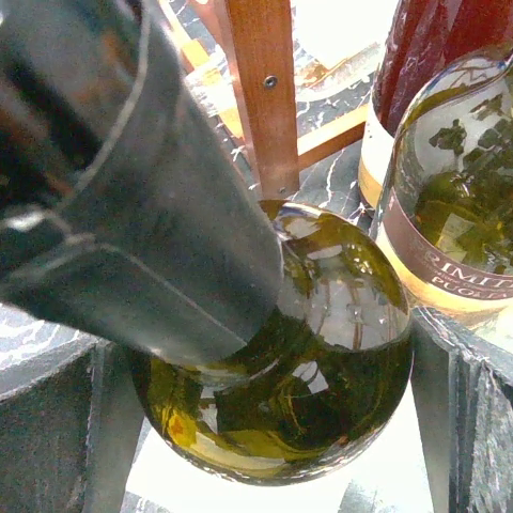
Q: Where should a robot be, right or left of the wine bottle located at x=440, y=27, to push it away from the side edge of the picture it's nearest?
A: right
Q: If I flick the wine bottle located at x=440, y=27 sideways toward whichever left-or-right border of the image is farthest, does it go right or left?
A: left
